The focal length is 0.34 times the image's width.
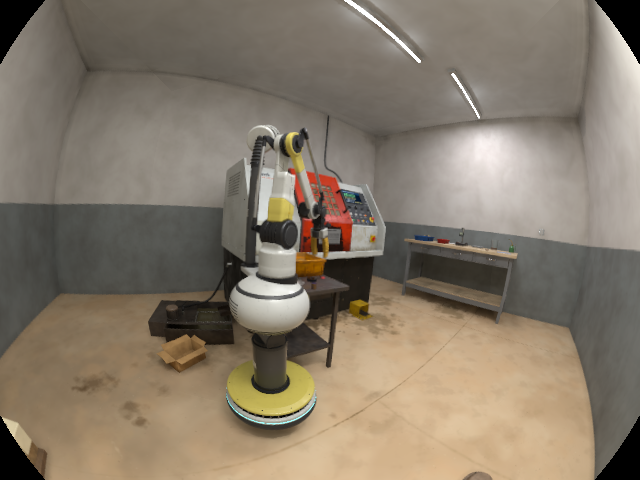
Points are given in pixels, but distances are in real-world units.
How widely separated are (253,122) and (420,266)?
354.9cm

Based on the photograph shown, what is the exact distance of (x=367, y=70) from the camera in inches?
82.81

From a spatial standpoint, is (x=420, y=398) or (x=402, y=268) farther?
(x=402, y=268)

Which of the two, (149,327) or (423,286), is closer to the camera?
(149,327)

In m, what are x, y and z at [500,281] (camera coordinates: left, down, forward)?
(-2.676, 0.615, 2.449)

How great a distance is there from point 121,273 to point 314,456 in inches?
112.11

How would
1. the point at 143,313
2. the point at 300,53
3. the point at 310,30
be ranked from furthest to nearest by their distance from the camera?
the point at 300,53 → the point at 143,313 → the point at 310,30

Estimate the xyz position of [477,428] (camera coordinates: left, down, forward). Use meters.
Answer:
(-0.912, 1.092, 0.694)

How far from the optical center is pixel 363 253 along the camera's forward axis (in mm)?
2356

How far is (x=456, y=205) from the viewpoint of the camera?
3.067 metres

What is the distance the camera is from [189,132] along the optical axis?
2281 mm

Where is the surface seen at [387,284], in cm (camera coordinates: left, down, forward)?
(-124.3, 81.9, 386.5)

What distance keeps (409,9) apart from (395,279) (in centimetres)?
414.1

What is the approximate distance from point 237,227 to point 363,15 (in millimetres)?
2267

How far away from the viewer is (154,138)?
6.593ft

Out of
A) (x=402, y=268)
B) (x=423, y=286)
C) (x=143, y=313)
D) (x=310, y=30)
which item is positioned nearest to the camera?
(x=310, y=30)

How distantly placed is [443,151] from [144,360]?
184.64 inches

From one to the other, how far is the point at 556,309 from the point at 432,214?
263.7cm

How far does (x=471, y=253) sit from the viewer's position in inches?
94.12

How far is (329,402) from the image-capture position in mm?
1084

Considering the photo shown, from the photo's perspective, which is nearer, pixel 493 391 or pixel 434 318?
pixel 493 391

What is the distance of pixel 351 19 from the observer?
4.204 feet

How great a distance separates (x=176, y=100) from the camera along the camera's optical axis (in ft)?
6.763
